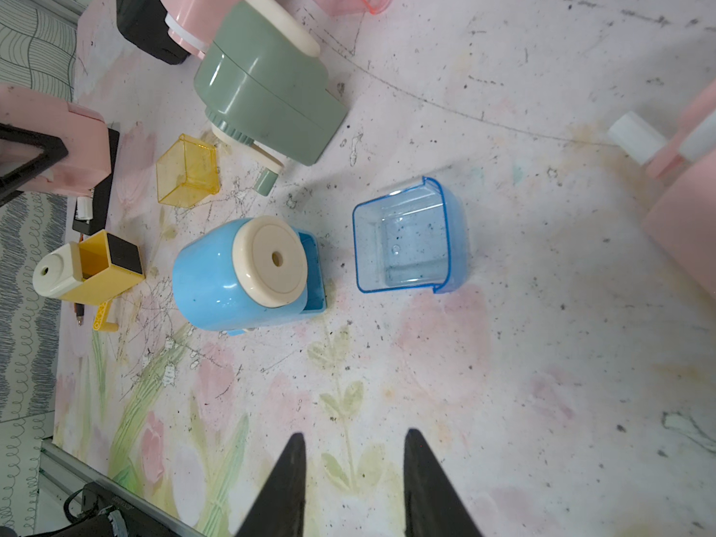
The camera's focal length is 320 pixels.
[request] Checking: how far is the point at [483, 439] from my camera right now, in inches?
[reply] 6.8 inches.
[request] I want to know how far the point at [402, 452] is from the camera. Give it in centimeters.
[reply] 19.7 centimeters.
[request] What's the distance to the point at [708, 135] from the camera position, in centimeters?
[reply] 8.8 centimeters.
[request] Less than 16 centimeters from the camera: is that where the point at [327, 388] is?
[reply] No.
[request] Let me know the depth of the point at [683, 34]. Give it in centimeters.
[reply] 14.2 centimeters.
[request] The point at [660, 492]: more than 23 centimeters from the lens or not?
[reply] No.
